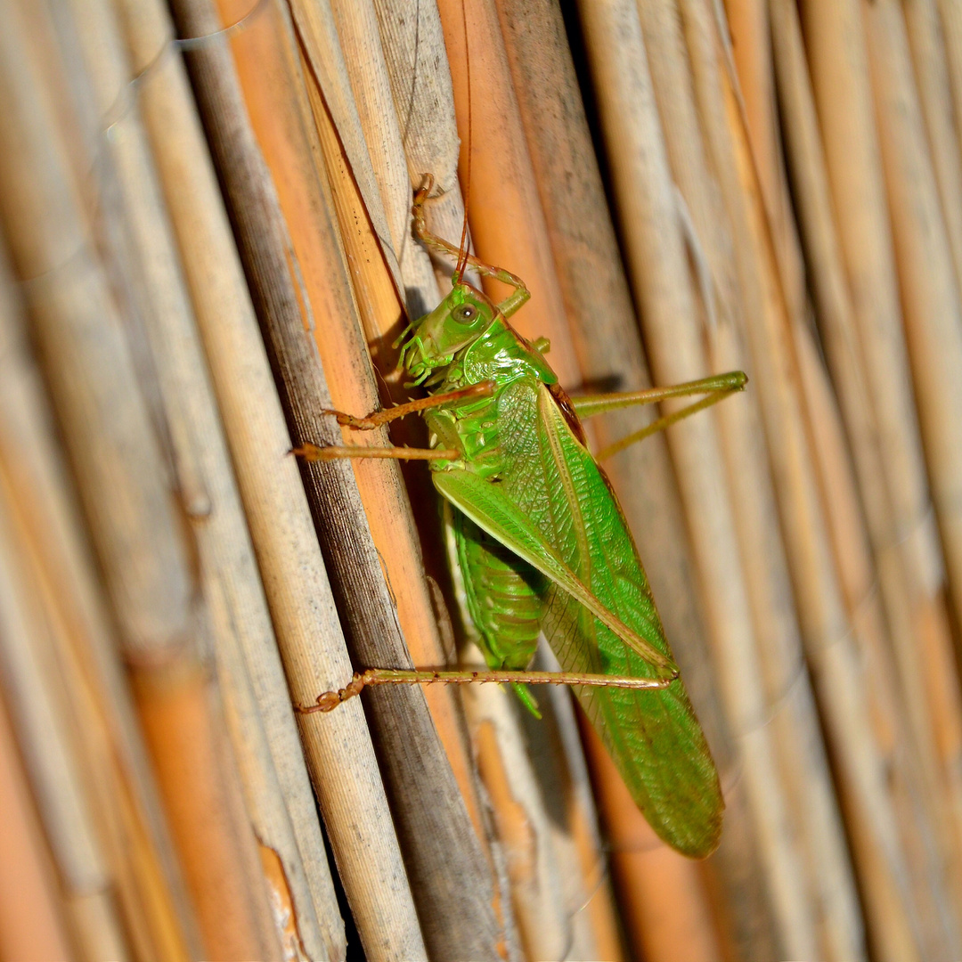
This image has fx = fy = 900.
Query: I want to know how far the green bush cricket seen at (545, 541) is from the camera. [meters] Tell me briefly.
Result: About 0.068 metres from the camera.
